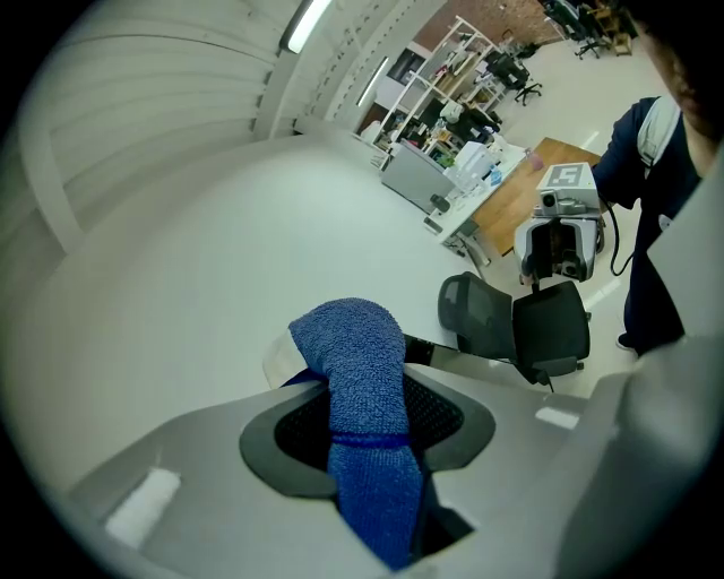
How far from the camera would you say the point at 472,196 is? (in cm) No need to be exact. about 137 cm
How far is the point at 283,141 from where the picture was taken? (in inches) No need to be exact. about 53 in
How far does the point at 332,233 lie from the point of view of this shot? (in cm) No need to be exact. about 86 cm
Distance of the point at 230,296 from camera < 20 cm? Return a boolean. false
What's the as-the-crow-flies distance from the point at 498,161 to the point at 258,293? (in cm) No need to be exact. about 200 cm
